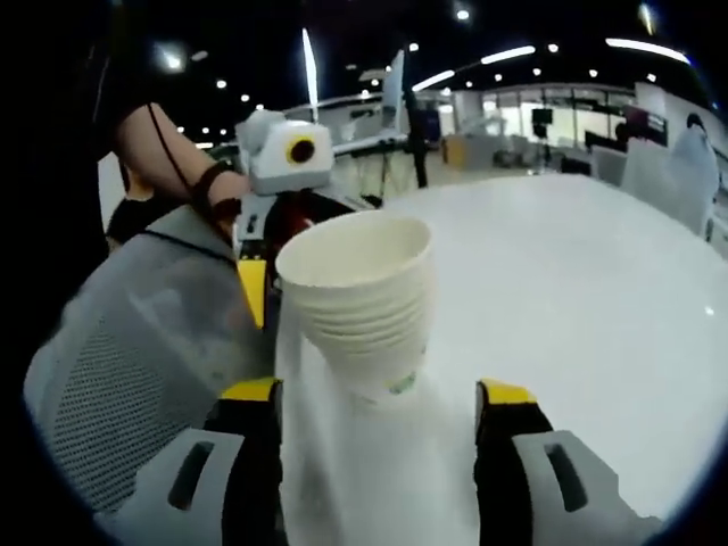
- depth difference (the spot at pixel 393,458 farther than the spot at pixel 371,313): 1.2 inches
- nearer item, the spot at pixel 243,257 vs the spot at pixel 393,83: the spot at pixel 243,257
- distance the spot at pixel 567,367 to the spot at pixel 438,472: 4.9 inches
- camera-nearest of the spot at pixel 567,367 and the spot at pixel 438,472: the spot at pixel 438,472
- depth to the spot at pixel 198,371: 6.0 inches
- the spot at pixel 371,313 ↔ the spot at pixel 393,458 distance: 4.1 inches
